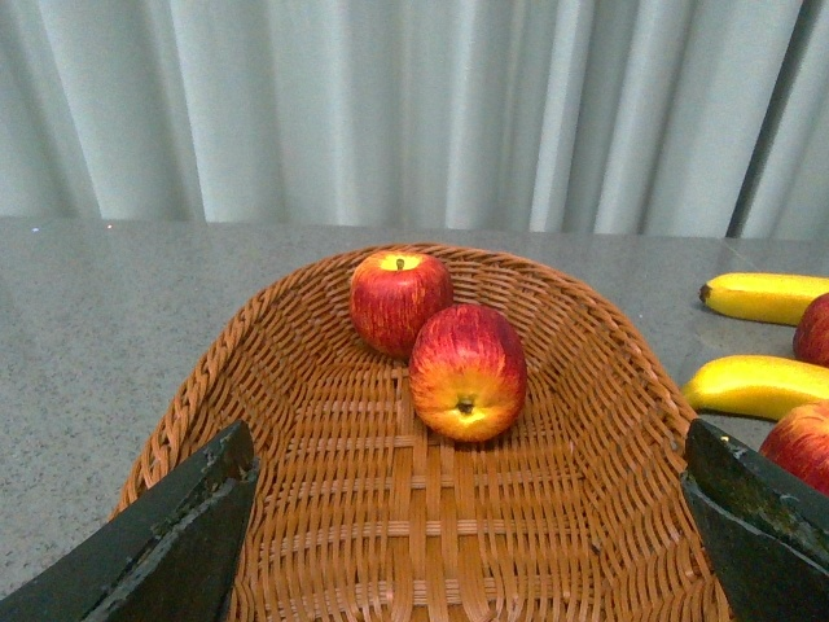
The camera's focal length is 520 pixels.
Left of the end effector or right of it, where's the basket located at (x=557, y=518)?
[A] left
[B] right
B
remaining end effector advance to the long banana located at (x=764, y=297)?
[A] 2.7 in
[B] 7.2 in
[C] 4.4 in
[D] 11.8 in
D
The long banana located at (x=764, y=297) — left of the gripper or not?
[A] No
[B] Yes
A
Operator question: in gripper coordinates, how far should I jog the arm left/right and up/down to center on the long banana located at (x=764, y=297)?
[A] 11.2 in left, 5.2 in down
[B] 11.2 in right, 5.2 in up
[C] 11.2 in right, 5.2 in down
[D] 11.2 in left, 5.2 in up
C
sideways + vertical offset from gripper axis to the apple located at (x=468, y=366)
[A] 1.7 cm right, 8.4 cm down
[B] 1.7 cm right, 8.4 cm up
A
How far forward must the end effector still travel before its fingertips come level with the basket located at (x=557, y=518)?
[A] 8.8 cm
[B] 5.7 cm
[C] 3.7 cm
A
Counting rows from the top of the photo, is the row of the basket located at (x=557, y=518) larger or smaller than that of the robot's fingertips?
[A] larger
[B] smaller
A
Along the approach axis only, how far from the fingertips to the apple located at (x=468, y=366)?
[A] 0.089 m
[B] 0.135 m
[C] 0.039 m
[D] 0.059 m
B
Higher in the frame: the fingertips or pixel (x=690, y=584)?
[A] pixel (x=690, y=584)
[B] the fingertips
B
